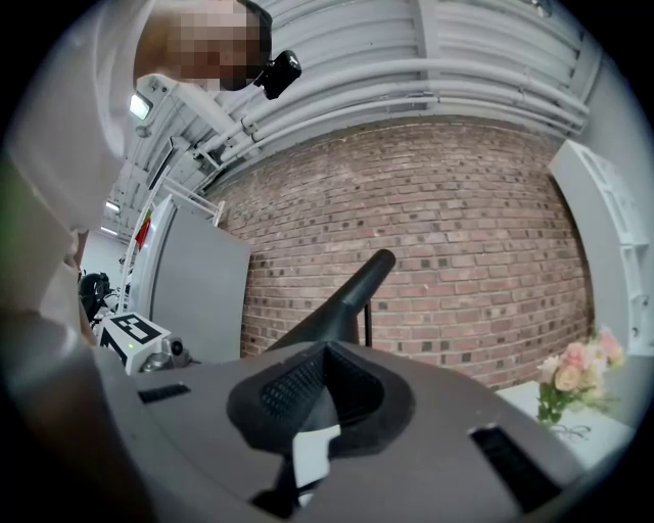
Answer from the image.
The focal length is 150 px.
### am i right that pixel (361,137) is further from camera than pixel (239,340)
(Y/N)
Y.

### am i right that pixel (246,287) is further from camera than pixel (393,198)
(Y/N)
Y.

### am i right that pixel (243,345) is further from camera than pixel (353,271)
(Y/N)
Y.

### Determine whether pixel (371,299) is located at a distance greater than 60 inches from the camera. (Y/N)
N.

